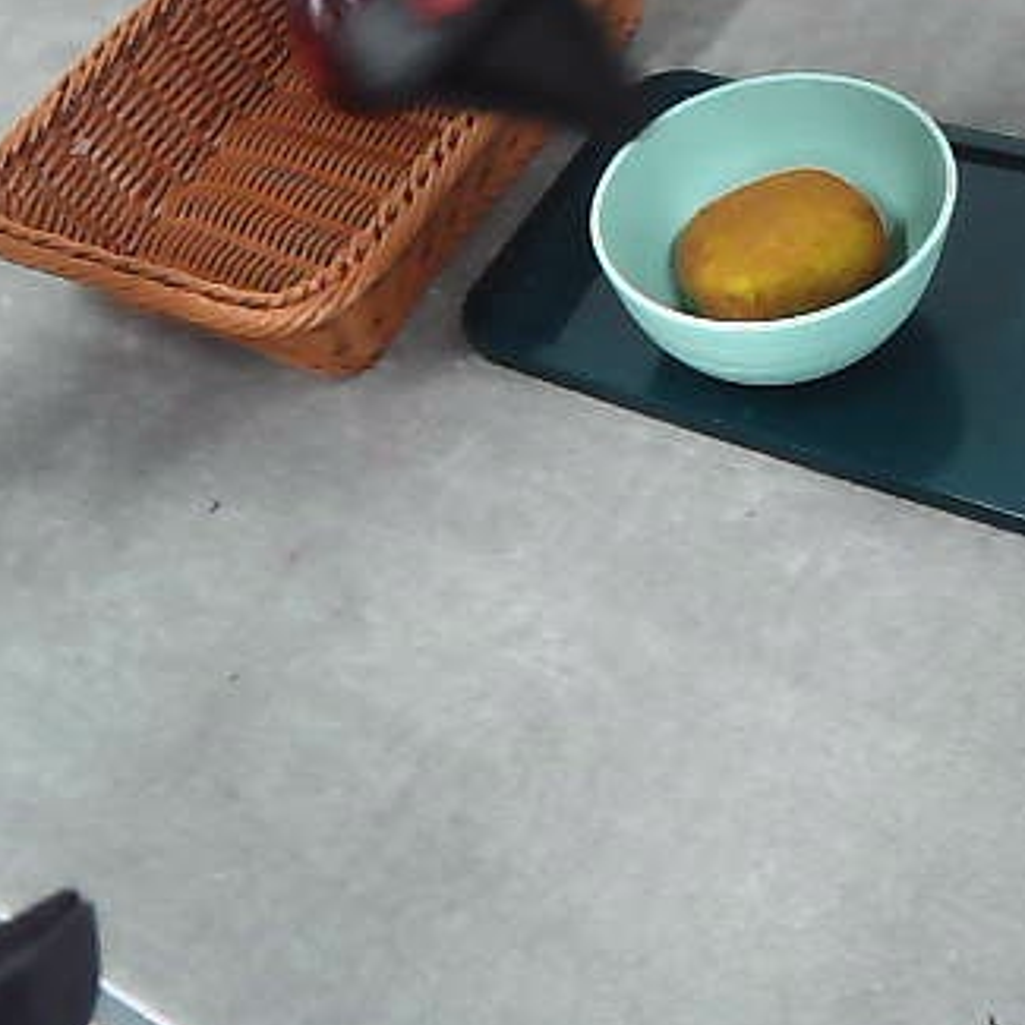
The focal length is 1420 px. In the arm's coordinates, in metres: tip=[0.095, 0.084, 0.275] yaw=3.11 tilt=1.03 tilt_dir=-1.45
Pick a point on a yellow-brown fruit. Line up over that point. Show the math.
Yellow-brown fruit: at (783, 244)
Where the gripper would land: below the picture
Error right in the picture ≈ 0.006 m
Error up in the picture ≈ 0.322 m
Picture right, in the arm's axes = (cos(yaw), sin(yaw)) = (cos(3.11), sin(3.11)) = (-1.000, 0.032)
Picture up, in the arm's axes = (-sin(yaw), cos(yaw)) = (-0.032, -1.000)
Move = error right × picture right + error up × picture up = 0.006 × (-1.000, 0.032) + 0.322 × (-0.032, -1.000) = (-0.016, -0.322) m
Goal = tip + move = (0.095, 0.084) + (-0.016, -0.322) = (0.079, -0.238) m
Length of the move = √((-0.016)² + (-0.322)²) = 0.322 m
Lined up before the move (within 0.02 m)? 0.322 ≥ 0.02, so no
